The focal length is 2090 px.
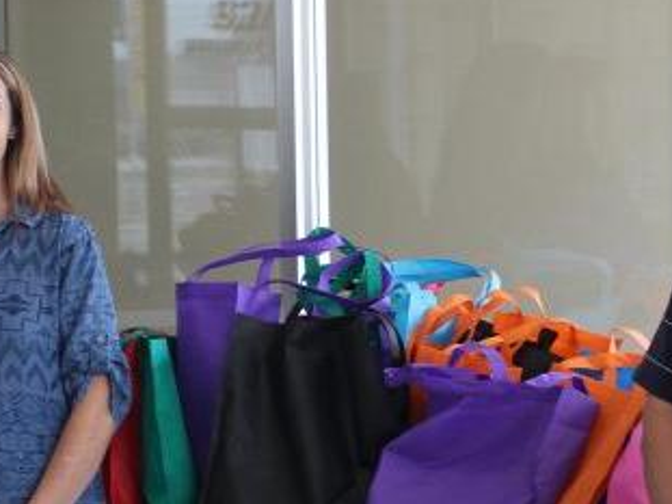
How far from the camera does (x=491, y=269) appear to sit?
3753mm

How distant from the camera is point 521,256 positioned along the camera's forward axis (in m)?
3.74

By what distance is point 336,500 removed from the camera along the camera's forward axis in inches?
131

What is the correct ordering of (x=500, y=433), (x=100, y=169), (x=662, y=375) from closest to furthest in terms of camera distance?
(x=662, y=375) → (x=500, y=433) → (x=100, y=169)

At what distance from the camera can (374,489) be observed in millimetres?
3234

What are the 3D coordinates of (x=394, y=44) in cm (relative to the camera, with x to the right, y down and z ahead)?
(11, -38, 387)

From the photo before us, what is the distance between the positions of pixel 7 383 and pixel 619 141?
1.15 metres

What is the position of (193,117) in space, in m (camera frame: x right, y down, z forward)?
(-0.29, -0.27, 4.22)

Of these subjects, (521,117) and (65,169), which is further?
(65,169)

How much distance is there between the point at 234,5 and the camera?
13.5ft

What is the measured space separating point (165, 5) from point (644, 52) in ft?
3.75

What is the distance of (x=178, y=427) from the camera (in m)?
3.50

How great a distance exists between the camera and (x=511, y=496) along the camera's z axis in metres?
3.11

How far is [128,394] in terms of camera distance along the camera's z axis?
324 cm

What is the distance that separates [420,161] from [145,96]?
2.42ft

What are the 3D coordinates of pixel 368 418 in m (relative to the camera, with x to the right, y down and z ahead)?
(0.05, 0.26, 3.32)

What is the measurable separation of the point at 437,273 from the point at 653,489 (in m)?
1.12

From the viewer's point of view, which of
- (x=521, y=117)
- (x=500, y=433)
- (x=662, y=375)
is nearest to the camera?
(x=662, y=375)

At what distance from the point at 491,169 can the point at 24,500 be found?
110 centimetres

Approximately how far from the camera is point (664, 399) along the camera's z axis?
2573 millimetres

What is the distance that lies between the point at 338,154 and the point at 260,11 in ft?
1.09

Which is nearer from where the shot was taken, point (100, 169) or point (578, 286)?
point (578, 286)
